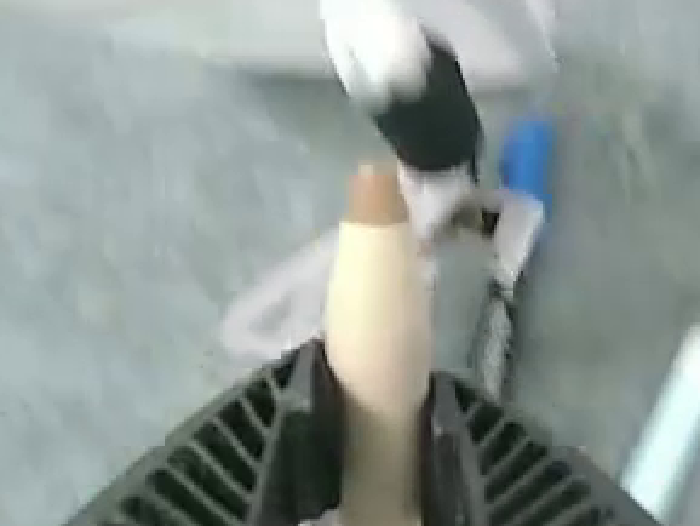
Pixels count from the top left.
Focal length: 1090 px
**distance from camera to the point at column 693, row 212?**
Approximately 32.7 cm

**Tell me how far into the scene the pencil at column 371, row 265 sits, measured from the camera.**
Approximately 12.4 cm

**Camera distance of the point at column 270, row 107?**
Approximately 38.2 cm

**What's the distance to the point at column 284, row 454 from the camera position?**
Approximately 11.9 cm

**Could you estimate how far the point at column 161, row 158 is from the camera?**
Approximately 38.2 cm

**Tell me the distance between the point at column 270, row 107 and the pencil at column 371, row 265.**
Approximately 26.5 cm

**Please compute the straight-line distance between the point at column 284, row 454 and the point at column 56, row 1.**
Approximately 14.0 cm

